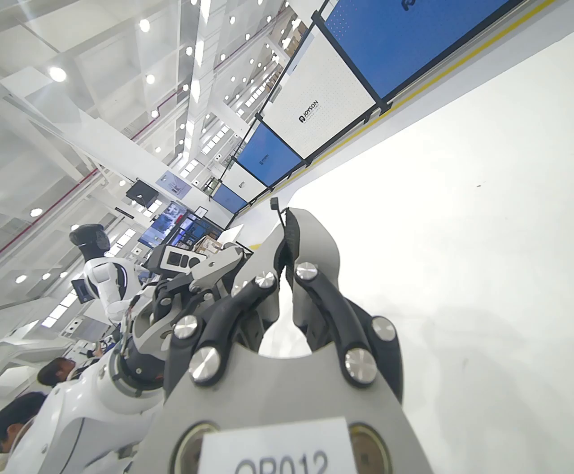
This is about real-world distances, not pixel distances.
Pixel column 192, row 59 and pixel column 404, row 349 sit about 609 centimetres from each other.
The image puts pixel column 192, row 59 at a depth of 437 centimetres.
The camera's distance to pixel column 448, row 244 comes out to 21 centimetres.
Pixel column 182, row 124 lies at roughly 525 centimetres from the camera.
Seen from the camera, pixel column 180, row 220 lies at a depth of 369 centimetres.
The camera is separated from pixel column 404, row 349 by 18 centimetres.
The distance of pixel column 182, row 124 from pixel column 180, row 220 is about 311 centimetres.
